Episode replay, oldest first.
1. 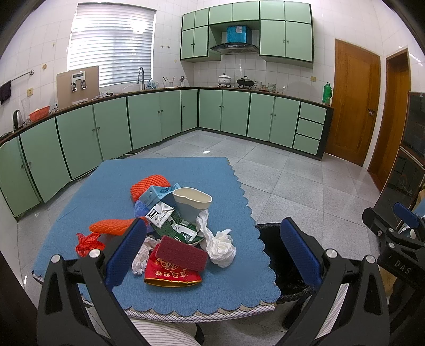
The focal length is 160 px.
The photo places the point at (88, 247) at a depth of 9.1 inches.
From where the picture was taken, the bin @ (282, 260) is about 24.8 inches away.
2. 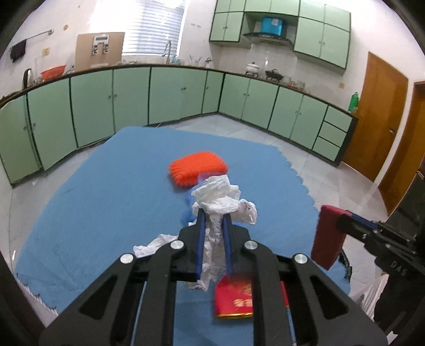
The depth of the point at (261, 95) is 82.6 inches.
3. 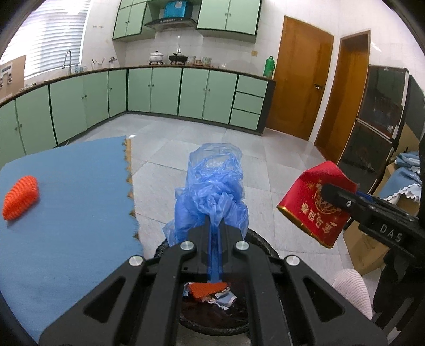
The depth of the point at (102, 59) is 64.1 inches.
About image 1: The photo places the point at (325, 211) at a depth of 43.2 inches.
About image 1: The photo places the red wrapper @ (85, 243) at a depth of 9.1 inches.
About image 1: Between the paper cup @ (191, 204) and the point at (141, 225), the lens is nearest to the point at (141, 225).
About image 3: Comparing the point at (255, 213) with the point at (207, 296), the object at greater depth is the point at (255, 213).
